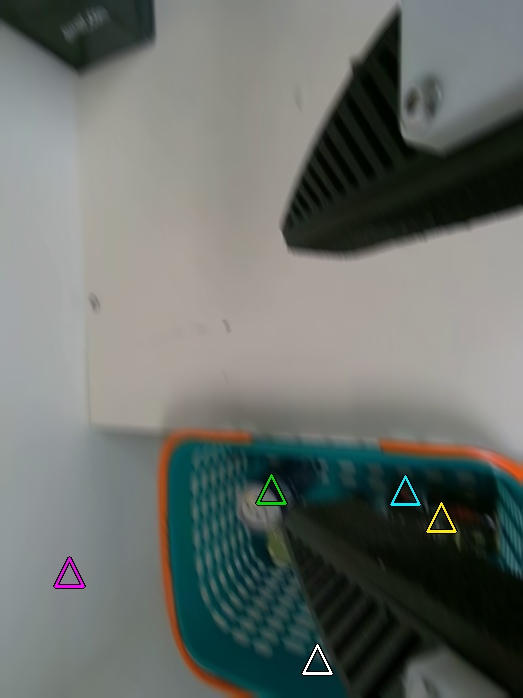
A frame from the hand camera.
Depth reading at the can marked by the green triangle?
0.467 m.
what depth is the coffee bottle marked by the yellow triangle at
0.467 m.
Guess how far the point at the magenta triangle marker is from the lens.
0.546 m.
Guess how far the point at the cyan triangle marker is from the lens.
0.506 m.
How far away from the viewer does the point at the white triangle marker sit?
0.451 m.
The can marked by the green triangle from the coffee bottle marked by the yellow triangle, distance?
0.191 m.
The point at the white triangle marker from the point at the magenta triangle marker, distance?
0.326 m.
